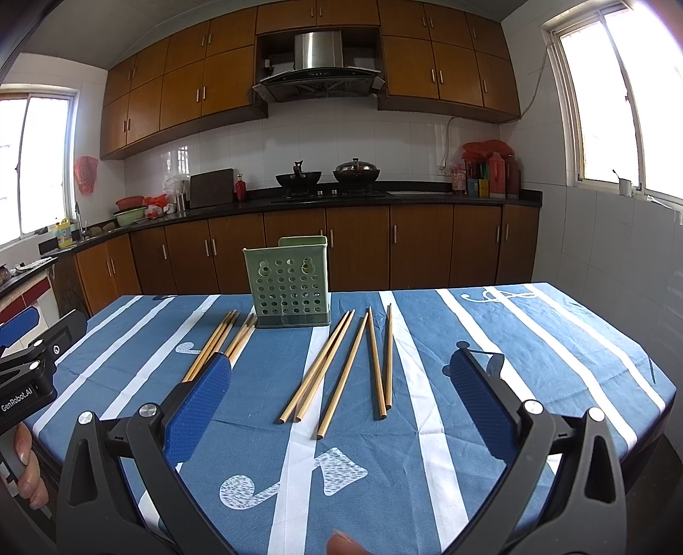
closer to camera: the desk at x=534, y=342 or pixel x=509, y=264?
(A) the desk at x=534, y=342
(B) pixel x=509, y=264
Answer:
A
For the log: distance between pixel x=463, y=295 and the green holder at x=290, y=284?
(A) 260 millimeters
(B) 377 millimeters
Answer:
B
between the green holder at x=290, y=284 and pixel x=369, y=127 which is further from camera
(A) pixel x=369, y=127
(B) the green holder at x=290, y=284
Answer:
A
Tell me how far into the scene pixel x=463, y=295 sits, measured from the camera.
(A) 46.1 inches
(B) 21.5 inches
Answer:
B
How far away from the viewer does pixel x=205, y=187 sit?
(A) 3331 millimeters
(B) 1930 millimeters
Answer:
B
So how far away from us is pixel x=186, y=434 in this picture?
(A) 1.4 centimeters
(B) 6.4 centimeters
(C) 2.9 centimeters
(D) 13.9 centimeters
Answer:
B
